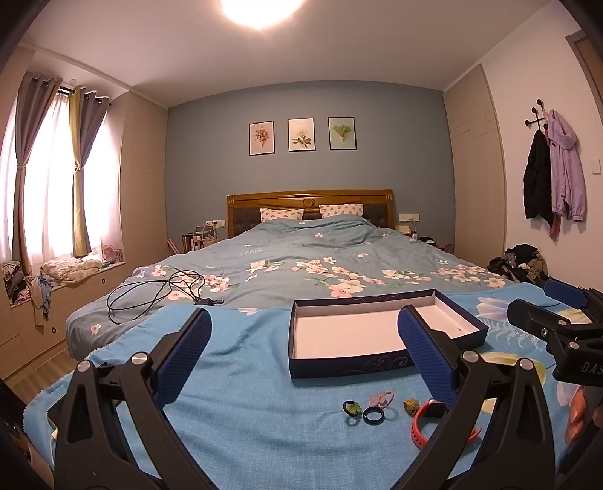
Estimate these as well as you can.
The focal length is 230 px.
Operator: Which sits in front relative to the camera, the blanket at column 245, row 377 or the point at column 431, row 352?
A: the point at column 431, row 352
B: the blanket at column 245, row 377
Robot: A: the point at column 431, row 352
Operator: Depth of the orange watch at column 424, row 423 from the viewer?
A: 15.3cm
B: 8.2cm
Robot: A: 15.3cm
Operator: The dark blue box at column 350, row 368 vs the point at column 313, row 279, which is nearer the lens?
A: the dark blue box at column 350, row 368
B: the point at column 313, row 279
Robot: A: the dark blue box at column 350, row 368
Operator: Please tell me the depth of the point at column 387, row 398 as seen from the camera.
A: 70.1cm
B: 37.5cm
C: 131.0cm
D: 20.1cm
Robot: D: 20.1cm
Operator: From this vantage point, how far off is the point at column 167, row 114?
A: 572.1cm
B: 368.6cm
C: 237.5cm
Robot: C: 237.5cm
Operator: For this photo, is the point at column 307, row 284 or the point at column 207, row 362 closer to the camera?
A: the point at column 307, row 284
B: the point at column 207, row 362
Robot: B: the point at column 207, row 362
